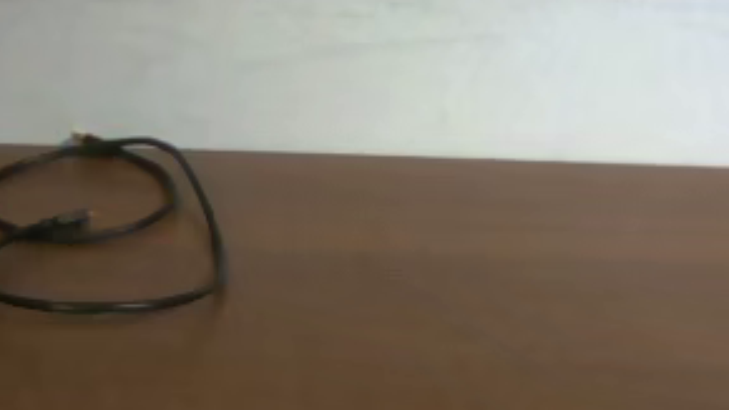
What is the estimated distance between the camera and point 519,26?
2.006ft

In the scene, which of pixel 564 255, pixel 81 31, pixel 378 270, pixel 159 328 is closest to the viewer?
pixel 159 328

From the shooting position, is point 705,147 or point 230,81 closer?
point 230,81

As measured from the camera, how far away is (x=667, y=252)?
542mm

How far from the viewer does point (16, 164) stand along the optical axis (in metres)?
0.58

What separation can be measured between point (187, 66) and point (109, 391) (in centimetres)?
29.7

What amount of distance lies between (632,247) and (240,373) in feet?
0.91

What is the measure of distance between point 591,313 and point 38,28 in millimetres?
421

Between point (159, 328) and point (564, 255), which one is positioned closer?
point (159, 328)

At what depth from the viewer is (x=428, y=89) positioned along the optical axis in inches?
24.65

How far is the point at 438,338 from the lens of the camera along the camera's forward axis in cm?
43.6

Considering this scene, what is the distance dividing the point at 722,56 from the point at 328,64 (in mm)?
287

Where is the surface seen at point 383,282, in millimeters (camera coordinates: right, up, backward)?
(9, -46, -480)

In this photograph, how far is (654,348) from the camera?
0.45 metres

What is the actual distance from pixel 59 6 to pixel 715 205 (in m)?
0.48

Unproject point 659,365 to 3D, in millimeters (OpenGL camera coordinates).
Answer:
(148, -82, -432)

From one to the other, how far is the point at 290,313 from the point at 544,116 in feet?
0.96

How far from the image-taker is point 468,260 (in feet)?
1.68

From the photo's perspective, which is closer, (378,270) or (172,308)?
(172,308)

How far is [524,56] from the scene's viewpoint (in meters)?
0.62

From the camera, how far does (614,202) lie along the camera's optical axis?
23.65 inches

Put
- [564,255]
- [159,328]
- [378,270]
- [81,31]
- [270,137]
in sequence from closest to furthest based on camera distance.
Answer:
[159,328], [378,270], [564,255], [81,31], [270,137]

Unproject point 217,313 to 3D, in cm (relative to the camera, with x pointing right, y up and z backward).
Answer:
(-8.1, -5.9, -43.8)
